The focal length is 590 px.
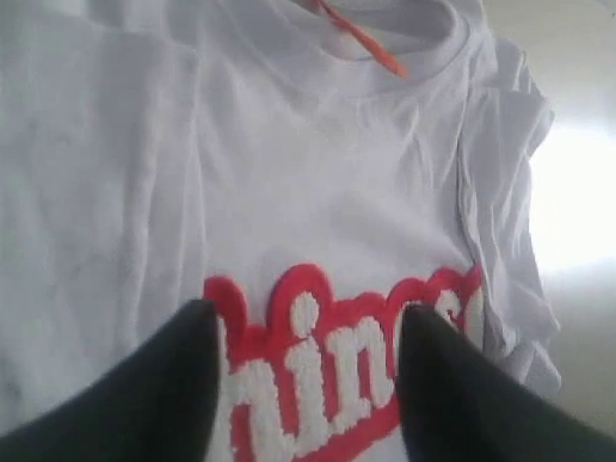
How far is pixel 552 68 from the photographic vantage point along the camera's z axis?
506 millimetres

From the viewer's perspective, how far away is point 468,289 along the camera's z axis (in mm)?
332

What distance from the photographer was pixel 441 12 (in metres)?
0.284

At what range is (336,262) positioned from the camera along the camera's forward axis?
0.812 feet

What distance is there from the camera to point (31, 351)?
14.3 centimetres

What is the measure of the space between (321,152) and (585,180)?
0.432 m

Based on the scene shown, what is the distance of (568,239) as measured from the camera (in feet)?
1.713

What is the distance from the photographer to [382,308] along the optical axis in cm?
27.4

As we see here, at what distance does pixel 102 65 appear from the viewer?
0.524 ft

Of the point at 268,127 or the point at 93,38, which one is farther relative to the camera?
the point at 268,127

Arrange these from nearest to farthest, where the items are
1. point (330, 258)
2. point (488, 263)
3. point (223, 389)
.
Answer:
point (223, 389) < point (330, 258) < point (488, 263)

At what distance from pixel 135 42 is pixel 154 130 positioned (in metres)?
0.025

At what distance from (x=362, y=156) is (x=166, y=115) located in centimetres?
10.9

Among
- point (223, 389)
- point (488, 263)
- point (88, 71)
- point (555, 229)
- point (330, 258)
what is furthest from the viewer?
point (555, 229)

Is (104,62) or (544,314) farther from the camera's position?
(544,314)

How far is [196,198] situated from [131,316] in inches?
1.61

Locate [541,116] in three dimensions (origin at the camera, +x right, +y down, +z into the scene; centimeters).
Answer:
(15.0, -7.4, 37.3)

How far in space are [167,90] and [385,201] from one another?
5.22 inches

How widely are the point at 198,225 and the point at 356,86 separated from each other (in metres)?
0.102

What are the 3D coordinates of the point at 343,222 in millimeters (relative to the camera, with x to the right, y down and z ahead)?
(15, -4, 252)

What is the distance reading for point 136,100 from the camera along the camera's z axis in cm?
16.8

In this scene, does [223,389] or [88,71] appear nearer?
[88,71]

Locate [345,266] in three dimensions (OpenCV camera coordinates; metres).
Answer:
(0.016, 0.015, 0.253)
